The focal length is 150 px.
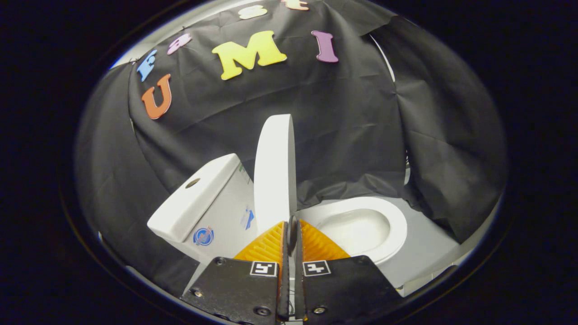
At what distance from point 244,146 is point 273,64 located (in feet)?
2.093

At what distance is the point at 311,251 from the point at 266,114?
2.879 ft

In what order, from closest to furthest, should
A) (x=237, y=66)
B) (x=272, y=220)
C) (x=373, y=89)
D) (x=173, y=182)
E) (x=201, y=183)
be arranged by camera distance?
(x=272, y=220) < (x=201, y=183) < (x=237, y=66) < (x=373, y=89) < (x=173, y=182)

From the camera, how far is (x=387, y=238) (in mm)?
317

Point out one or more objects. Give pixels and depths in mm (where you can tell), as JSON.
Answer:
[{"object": "tank", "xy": [198, 203], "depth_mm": 233}, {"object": "white toilet lid", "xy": [274, 167]}, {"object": "flush button", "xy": [193, 183]}]

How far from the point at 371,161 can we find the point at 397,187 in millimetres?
341

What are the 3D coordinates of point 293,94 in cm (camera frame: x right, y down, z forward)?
(0.4, -49.1, 79.0)

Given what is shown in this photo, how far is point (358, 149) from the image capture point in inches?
40.05

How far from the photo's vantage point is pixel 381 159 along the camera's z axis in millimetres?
982

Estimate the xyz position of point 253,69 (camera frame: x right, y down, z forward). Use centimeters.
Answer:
(-23.5, -64.3, 65.0)

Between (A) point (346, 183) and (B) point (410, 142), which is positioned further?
(A) point (346, 183)

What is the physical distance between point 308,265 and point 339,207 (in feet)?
1.497

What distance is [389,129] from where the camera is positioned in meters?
0.853

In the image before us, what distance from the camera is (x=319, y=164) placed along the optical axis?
1.085m

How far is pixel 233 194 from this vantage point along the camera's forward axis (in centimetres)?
36.9

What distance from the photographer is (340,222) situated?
469 mm

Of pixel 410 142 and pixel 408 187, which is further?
pixel 408 187

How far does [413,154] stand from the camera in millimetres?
753
